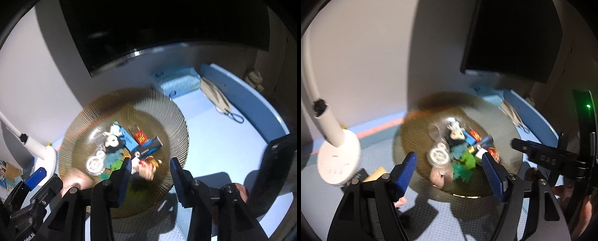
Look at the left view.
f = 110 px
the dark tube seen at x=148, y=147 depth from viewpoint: 22cm
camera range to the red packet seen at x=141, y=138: 25cm
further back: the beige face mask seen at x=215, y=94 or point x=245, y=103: the beige face mask seen at x=215, y=94
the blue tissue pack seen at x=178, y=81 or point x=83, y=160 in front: point x=83, y=160
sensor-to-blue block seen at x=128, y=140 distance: 24cm
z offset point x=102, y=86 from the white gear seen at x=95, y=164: 7cm
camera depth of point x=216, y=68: 27cm
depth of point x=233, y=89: 25cm
